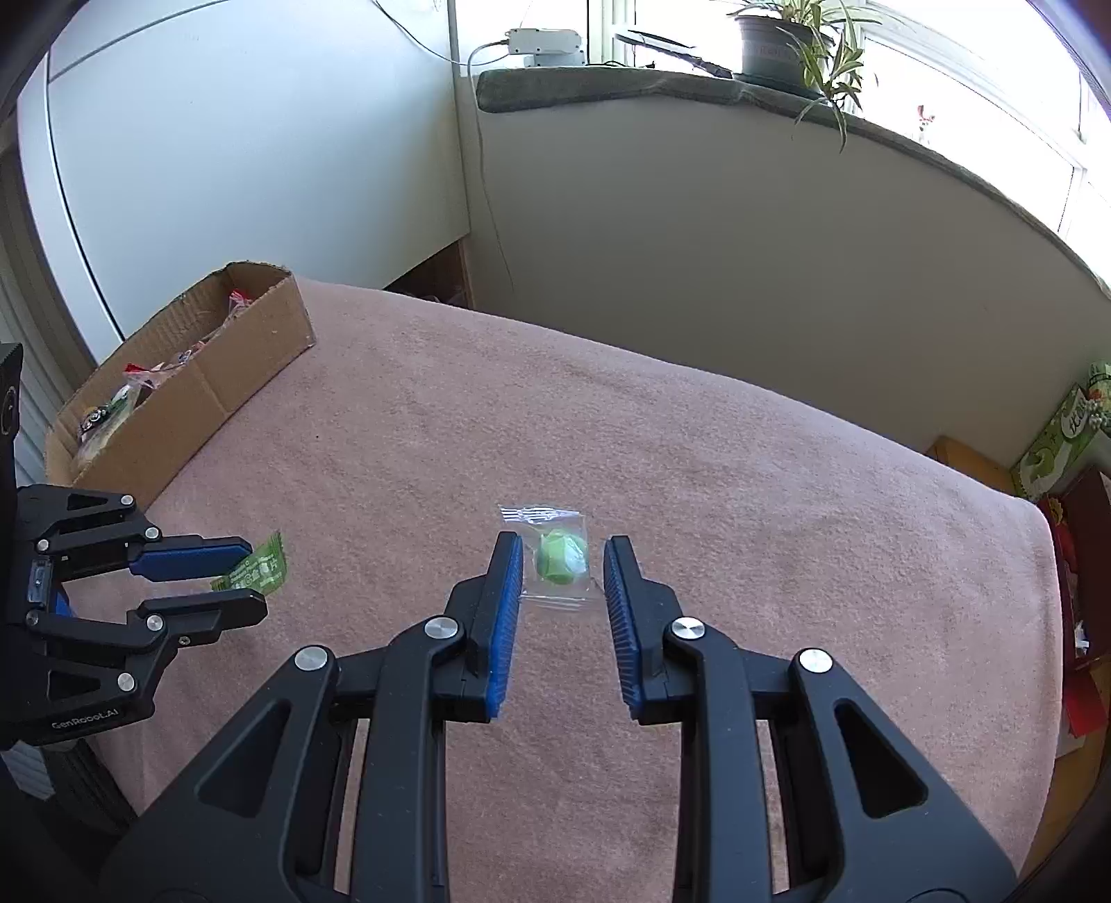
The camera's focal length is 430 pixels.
Input: In the real world, how wide is the small green candy at (561, 553)?
Output: Approx. 1.4 centimetres
Input: How much is the distance from the pink cloth at (792, 528) to the cardboard box at (191, 406)?
Output: Approx. 36.5 centimetres
